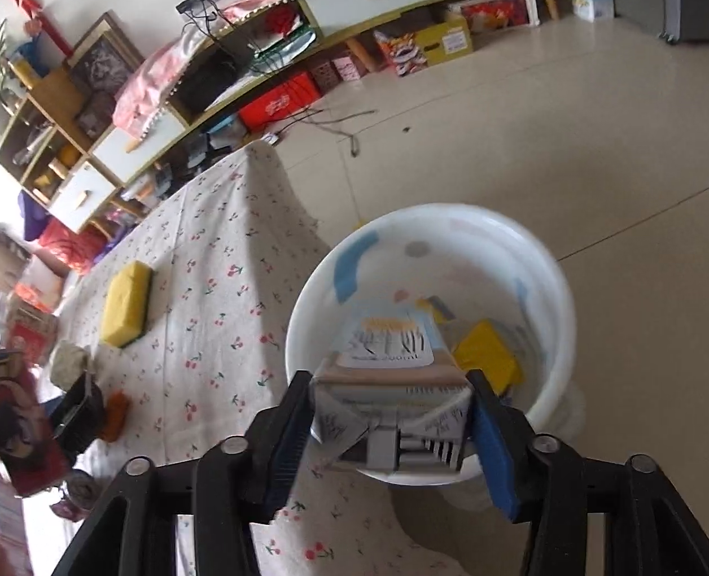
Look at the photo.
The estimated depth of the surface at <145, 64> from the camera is 87cm.
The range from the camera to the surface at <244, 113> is 107cm.
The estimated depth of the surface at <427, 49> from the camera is 87cm.
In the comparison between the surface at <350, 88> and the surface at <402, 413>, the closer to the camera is the surface at <402, 413>.
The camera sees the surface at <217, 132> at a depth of 109cm.
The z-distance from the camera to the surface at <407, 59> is 90cm.
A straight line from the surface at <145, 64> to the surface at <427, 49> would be 96cm long.
